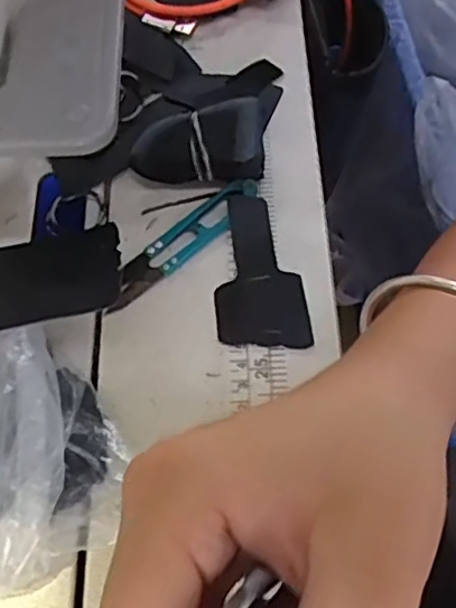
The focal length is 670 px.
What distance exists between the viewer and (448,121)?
0.553m

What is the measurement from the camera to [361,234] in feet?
2.459

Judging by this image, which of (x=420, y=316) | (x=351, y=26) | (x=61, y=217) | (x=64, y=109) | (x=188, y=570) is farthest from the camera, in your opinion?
(x=351, y=26)

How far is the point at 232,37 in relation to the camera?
0.418 metres

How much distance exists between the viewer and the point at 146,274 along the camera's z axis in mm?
343

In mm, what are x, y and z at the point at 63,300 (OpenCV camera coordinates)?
(-71, -1, 284)

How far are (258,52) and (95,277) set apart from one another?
202 millimetres

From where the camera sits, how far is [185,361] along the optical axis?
32.7 cm

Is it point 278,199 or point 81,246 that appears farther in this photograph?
point 278,199

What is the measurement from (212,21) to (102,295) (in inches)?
9.08

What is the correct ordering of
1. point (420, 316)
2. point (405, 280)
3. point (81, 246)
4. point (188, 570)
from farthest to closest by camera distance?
point (81, 246)
point (405, 280)
point (420, 316)
point (188, 570)

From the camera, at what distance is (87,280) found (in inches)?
11.51

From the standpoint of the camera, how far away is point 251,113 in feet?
1.135

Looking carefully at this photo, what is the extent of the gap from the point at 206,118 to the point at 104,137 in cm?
8.1

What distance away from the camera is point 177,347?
12.99 inches

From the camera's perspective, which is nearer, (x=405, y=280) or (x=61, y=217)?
(x=405, y=280)

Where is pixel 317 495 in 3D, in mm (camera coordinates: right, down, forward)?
(20, 42, 152)

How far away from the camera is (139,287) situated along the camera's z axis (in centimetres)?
34.1

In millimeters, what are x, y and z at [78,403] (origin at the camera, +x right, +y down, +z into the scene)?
(-67, 45, 303)

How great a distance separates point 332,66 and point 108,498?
0.979 ft

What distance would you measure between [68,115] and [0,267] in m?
0.078

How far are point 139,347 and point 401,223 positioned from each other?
416 mm
